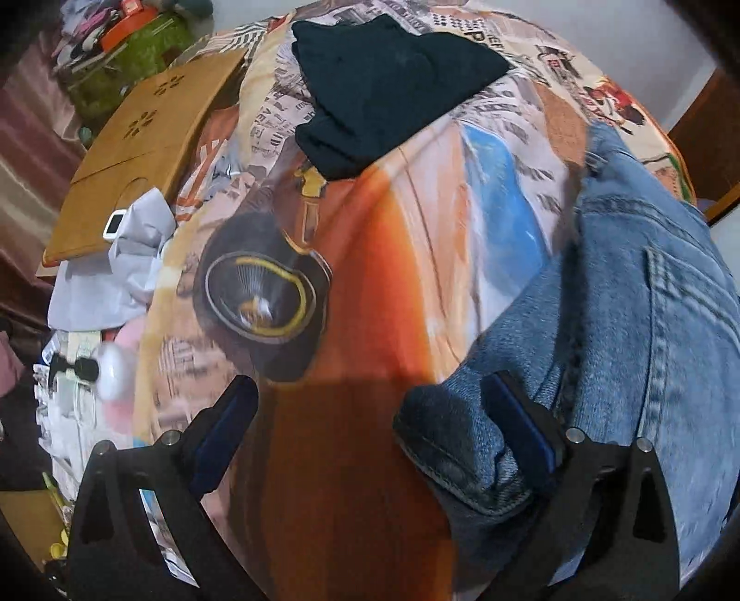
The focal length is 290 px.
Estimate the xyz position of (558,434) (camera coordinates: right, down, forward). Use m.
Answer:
(0.055, 0.040, 0.063)

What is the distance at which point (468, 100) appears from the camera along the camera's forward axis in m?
0.203

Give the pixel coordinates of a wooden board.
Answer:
(143,152)

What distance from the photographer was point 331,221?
0.228 meters

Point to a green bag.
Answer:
(134, 51)

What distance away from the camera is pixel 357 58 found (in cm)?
29.9

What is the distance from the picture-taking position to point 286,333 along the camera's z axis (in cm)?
19.7

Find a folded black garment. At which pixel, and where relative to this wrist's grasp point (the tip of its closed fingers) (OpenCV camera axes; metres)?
(389,77), offset (0.022, -0.310, 0.145)

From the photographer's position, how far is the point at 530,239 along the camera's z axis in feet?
0.439

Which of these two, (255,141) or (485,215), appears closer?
(485,215)

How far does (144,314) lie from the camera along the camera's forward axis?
287 mm

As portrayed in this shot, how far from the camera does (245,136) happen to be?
0.275 meters

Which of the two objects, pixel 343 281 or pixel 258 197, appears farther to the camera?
pixel 258 197

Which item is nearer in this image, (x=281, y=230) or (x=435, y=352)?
(x=435, y=352)

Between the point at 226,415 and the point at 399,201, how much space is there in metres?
0.155

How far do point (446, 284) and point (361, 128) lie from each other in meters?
0.216

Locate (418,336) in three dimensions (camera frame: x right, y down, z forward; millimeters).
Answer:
(21, 17, 127)

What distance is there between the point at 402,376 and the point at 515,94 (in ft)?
0.971

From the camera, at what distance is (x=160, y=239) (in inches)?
10.74

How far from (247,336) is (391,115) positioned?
256 mm

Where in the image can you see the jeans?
(646,332)
